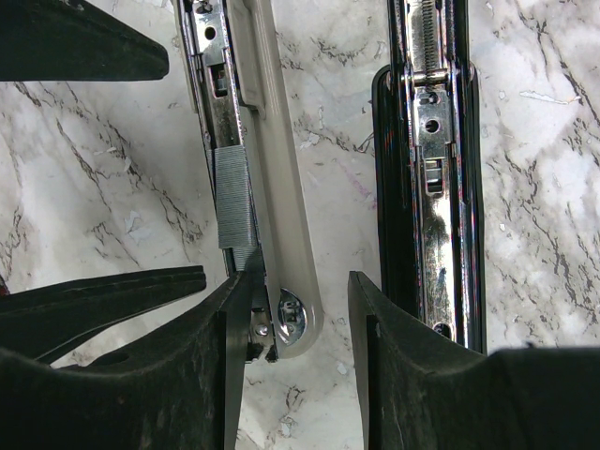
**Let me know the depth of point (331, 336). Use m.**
0.180m

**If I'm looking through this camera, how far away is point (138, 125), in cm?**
18.2cm

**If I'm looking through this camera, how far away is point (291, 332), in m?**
0.163m

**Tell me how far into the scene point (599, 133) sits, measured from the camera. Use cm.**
14.0cm

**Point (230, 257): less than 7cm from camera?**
no

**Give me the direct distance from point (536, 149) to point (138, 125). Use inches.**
6.4in

